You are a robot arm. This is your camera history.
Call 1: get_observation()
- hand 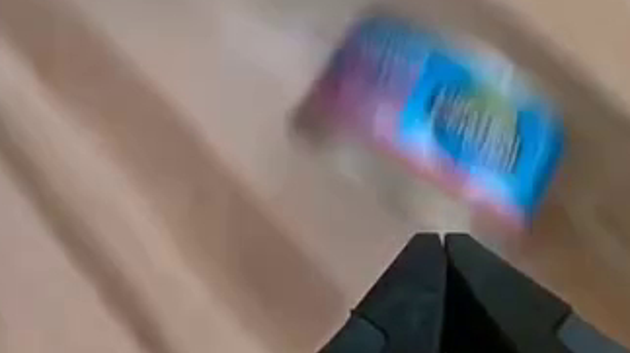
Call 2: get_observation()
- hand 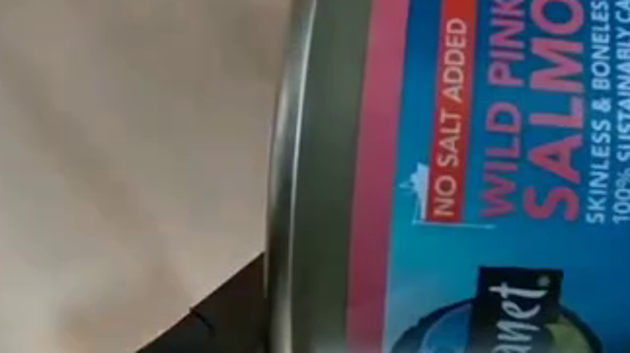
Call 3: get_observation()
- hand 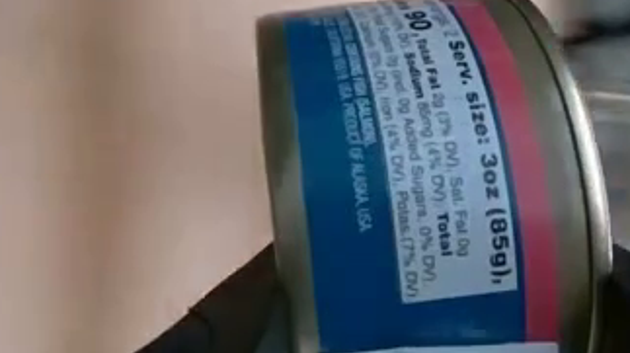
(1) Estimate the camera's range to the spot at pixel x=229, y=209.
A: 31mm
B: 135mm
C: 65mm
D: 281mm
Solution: D: 281mm
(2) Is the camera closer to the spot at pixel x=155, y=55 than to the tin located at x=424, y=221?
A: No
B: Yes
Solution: A: No
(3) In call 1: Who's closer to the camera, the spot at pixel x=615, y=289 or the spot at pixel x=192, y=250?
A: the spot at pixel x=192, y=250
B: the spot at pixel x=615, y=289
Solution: B: the spot at pixel x=615, y=289
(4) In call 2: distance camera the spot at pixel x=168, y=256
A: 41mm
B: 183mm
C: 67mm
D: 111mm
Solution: B: 183mm
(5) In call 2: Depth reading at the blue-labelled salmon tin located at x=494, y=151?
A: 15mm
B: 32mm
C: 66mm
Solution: C: 66mm
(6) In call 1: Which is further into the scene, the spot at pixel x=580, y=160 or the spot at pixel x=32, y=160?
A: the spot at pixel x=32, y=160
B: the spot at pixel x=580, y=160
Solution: A: the spot at pixel x=32, y=160
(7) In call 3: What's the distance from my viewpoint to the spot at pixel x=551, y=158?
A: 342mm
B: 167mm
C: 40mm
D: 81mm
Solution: D: 81mm
